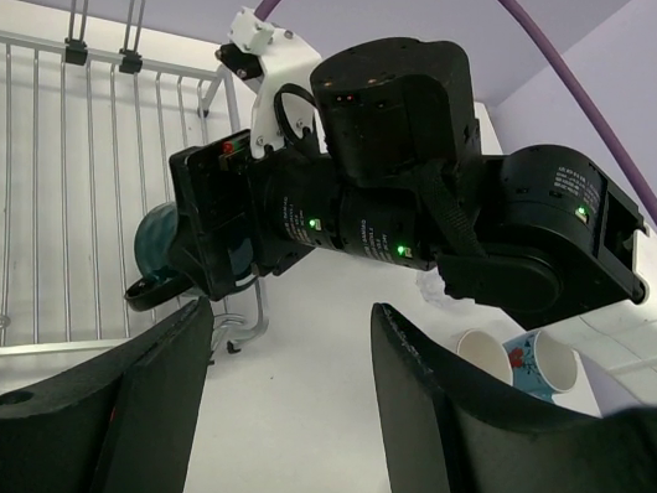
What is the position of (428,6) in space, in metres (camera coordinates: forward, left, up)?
(0.694, -0.141, 0.340)

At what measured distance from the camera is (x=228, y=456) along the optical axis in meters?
0.461

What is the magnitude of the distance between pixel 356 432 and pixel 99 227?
35.4cm

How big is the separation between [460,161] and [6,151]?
446 mm

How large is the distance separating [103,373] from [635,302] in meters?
0.230

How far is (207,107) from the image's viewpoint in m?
0.593

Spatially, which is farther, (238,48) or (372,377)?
(372,377)

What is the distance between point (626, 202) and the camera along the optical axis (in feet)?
0.815

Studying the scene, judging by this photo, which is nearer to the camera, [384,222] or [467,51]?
[384,222]

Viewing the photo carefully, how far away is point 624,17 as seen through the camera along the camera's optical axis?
793 mm

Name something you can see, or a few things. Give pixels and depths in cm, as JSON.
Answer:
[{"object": "rack", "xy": [40, 201], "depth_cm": 46.1}, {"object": "blue mug", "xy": [553, 363], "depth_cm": 63.8}, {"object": "cream mug", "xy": [487, 352], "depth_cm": 55.7}]

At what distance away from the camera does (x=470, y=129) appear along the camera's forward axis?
235mm

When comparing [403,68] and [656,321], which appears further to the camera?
[656,321]

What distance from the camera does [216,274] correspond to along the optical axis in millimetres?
315

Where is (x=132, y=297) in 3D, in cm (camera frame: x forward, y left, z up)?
(36.2, 14.9, -3.9)

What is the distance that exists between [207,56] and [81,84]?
17.5 centimetres

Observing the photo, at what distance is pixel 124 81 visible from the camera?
1.845 feet

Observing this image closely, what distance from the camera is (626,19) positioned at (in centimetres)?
78.9
